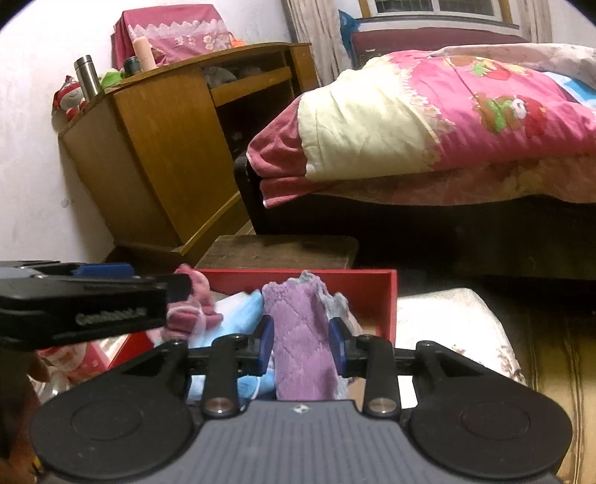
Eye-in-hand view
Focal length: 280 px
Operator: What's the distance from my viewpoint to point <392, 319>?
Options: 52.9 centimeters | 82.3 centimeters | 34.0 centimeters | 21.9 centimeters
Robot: 21.9 centimeters
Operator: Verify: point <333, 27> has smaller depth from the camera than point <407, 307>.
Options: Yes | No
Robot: No
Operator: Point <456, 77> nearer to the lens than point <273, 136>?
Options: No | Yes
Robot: Yes
